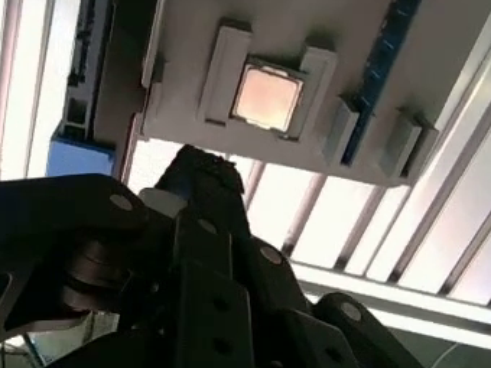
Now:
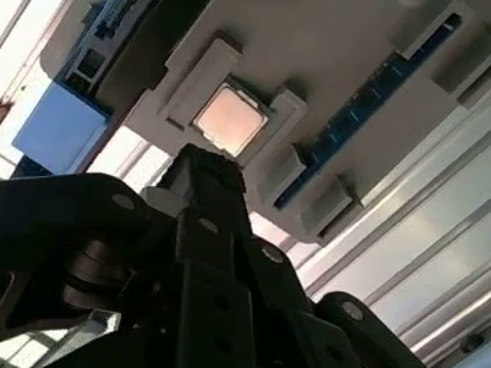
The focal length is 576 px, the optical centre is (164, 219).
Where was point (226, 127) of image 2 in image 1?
[264, 106]
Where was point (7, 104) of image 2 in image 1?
hidden
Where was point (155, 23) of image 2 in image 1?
[116, 52]
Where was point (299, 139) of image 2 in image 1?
[344, 88]
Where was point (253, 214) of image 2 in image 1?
[326, 177]
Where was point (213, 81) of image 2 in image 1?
[235, 68]
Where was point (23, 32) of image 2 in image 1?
[50, 94]
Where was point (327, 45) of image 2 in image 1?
out of view
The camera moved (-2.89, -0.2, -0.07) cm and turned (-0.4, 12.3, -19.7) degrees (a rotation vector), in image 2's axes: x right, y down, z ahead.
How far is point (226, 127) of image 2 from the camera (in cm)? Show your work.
Match in image 1: (264, 106)
Lens distortion: small
Without the rotation = (264, 106) rotated by (0.4, -12.3, 19.7) degrees = (174, 123)
Disparity in x = 174 - 226 = -52 px
Pixels from centre = 174 - 164 = 10 px
Depth = (focal length * move right - pixels from centre * move ahead) / disparity = (576 * (-2.89) - 10 * (-0.07)) / (-52) = (-1664.64 - (-0.7)) / (-52) = -1663.94 / (-52) = 32.0 cm
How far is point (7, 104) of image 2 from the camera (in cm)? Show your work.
Match in image 1: hidden, so can't triangulate
Estimated depth: about 34.6 cm
